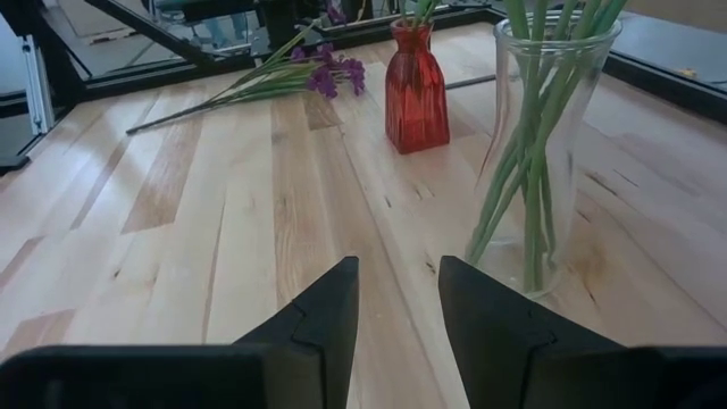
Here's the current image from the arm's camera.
Quick one: the surface at 317,49 or the surface at 667,113, which is farther out from the camera?
Answer: surface at 317,49
how far apart the surface at 97,195 and the surface at 317,49
(Unit: mm) Number only.
Answer: 404
In terms of distance to the camera, which is greater: the surface at 650,289 or the surface at 97,195?
Answer: surface at 97,195
Can you see whether the surface at 259,142 or the surface at 303,85 is farther from the camera?
Answer: surface at 303,85
What depth does the camera see the surface at 646,100 at? (Unit: mm) Number only.
Answer: 378
Between the surface at 646,100 and the surface at 650,289, what's the distance? (Unit: mm) Number only.
Answer: 263
what is distance between the surface at 303,85 and the surface at 667,113
(Unit: mm) Number only.
Answer: 417
